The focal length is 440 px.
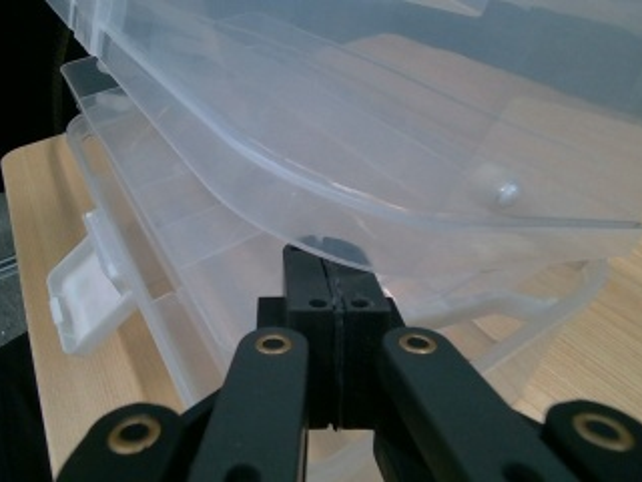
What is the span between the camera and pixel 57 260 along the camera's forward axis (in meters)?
0.355

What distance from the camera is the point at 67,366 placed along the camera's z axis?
27.7 cm

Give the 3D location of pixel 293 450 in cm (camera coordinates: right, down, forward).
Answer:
(-0.3, 2.4, 5.0)

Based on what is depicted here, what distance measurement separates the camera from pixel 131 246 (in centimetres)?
21.5

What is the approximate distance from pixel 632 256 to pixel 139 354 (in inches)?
14.16

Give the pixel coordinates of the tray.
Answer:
(191, 262)

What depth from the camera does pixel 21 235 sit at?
379mm

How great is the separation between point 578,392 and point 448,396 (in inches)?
9.74

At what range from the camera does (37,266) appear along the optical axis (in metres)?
0.349

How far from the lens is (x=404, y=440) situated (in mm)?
67

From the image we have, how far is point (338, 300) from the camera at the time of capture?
86 millimetres

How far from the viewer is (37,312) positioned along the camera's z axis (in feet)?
1.021

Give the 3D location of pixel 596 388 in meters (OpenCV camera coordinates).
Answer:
(0.157, 0.084, 0.262)

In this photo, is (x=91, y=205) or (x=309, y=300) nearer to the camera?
(x=309, y=300)

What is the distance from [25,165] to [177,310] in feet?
1.343

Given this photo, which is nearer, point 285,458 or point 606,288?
point 285,458

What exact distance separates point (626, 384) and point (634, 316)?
56mm

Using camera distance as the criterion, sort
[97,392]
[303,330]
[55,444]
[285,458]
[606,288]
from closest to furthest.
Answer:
1. [285,458]
2. [303,330]
3. [55,444]
4. [97,392]
5. [606,288]
